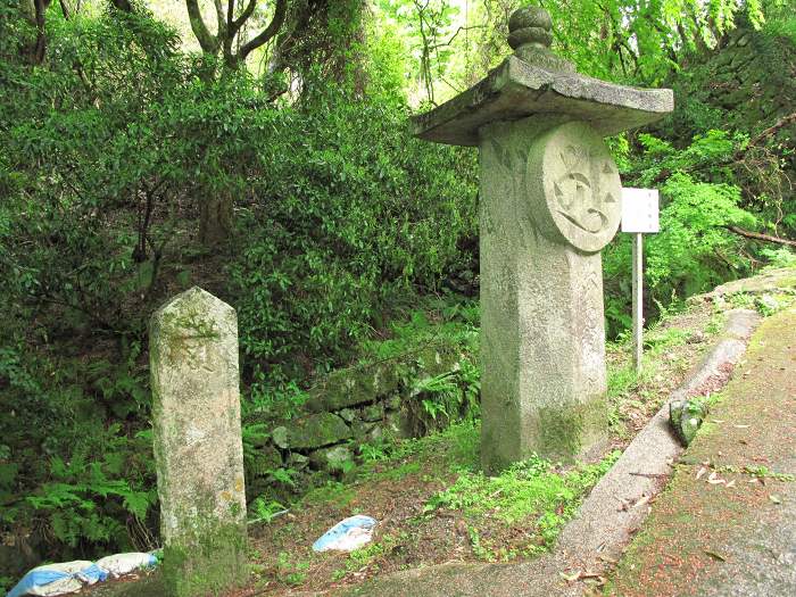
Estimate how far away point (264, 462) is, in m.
5.613
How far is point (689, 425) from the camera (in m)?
3.650
